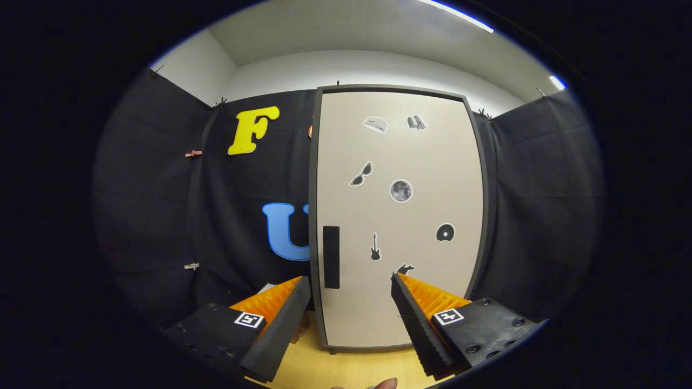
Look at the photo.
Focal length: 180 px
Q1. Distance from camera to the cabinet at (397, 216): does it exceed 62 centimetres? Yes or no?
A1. no

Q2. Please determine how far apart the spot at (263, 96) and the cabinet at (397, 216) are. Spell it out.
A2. one hundred seventeen centimetres

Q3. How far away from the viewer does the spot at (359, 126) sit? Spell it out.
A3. thirty-three centimetres

